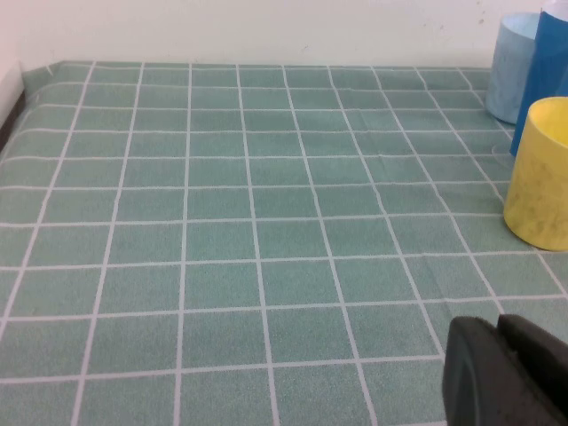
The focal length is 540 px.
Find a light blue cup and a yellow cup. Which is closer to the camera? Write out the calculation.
Light blue cup: pixel (510, 69), depth ~ 51.4 cm
Yellow cup: pixel (540, 186), depth ~ 37.3 cm
Depths: 37.3 < 51.4
Closer: yellow cup
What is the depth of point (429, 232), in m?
0.407
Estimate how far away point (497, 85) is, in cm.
53.5
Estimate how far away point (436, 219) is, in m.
0.420
